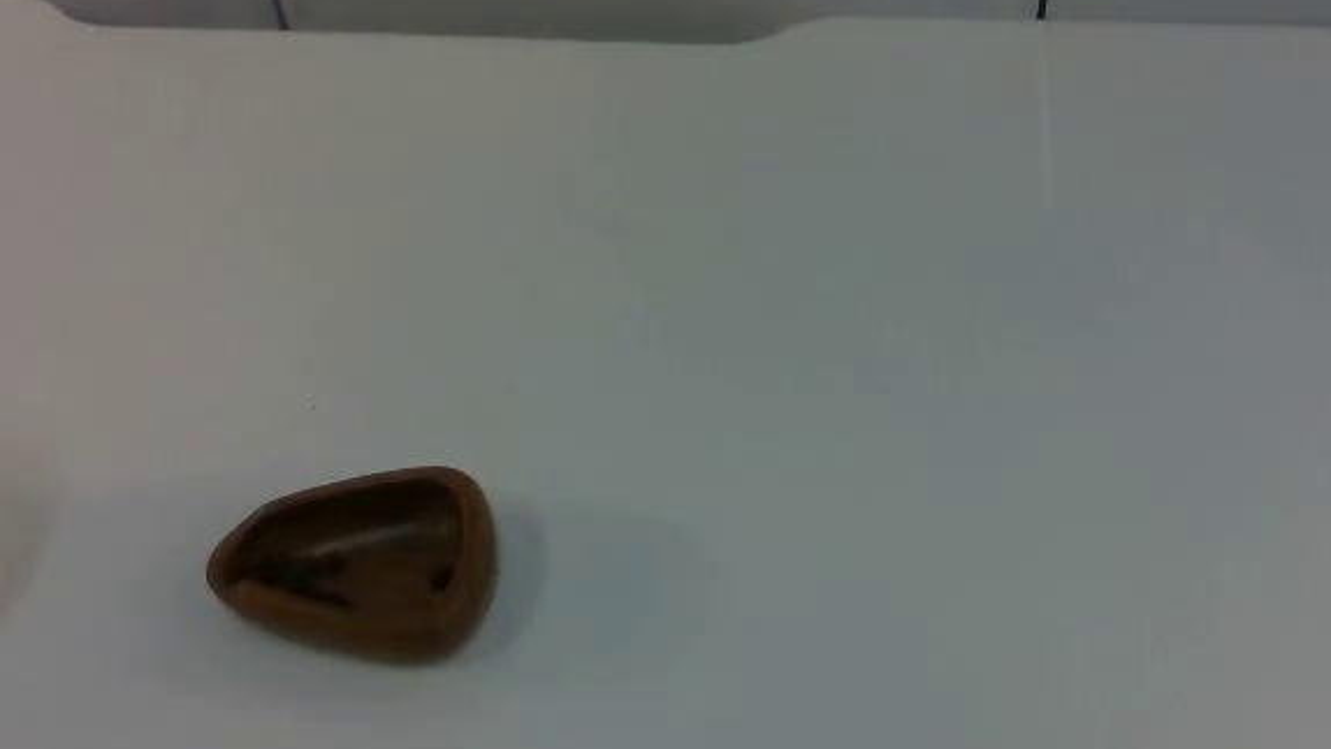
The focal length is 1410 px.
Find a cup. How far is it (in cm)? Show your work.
Position in the image: (360, 562)
Endpoints: (219, 598), (496, 552)
Apparent span = √((496 − 219)² + (598 − 552)²) = 281 px
Physical span ≈ 9.0 cm
Distance = focal length × physical span ÷ apparent span = 1410 × 9.0 ÷ 281 = 45.2 cm
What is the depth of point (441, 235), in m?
0.62
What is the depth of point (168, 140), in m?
0.67
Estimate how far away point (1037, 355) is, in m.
0.56
